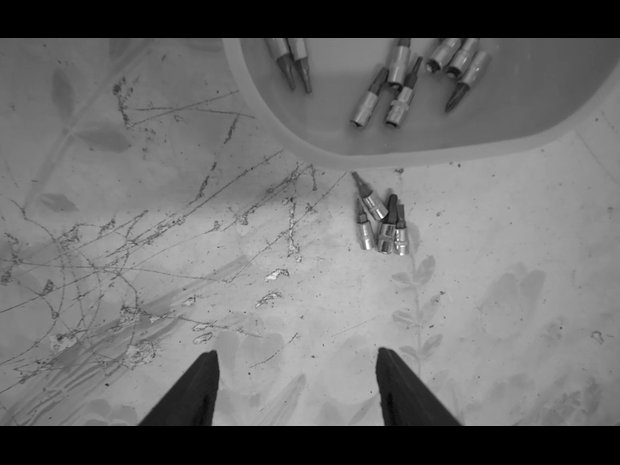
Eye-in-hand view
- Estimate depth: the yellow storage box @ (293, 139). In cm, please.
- 9.1 cm
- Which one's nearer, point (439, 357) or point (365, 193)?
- point (365, 193)
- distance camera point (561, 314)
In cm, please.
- 22.5 cm
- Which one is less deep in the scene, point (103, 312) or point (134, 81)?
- point (134, 81)
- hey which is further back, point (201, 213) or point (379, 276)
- point (379, 276)
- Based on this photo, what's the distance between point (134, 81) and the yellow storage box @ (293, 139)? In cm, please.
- 11.4 cm
